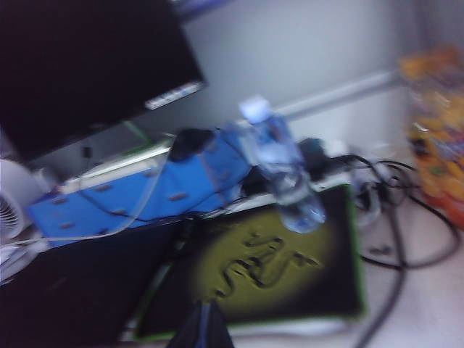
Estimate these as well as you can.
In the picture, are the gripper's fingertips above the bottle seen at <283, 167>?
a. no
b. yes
a. no
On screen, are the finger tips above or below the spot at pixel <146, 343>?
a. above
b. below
a. above
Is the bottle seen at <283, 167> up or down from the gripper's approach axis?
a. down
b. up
a. down
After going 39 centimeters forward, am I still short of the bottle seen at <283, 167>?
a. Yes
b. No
b. No
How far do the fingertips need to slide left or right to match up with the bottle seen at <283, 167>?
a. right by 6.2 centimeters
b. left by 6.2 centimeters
a. right by 6.2 centimeters
